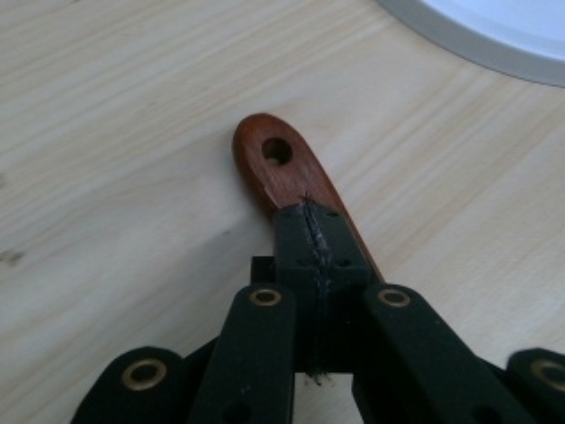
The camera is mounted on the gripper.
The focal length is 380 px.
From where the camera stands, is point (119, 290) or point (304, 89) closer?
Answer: Going with point (119, 290).
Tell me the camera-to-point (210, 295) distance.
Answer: I'd say 11.6 centimeters.
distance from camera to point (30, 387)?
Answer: The camera is 10.3 centimeters from point (30, 387).
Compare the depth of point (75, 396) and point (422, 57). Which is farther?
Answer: My answer is point (422, 57).
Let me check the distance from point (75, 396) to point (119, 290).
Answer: They're about 3.0 centimeters apart.
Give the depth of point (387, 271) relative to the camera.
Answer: It's about 12.5 centimeters away.
